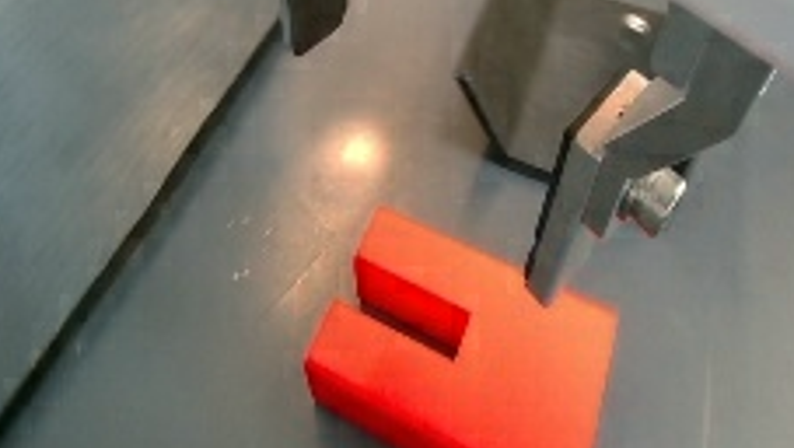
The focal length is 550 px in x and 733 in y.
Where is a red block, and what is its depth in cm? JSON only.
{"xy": [512, 421], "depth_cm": 18.6}
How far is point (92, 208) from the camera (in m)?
0.24
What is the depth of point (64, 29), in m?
0.25
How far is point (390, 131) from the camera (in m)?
0.29
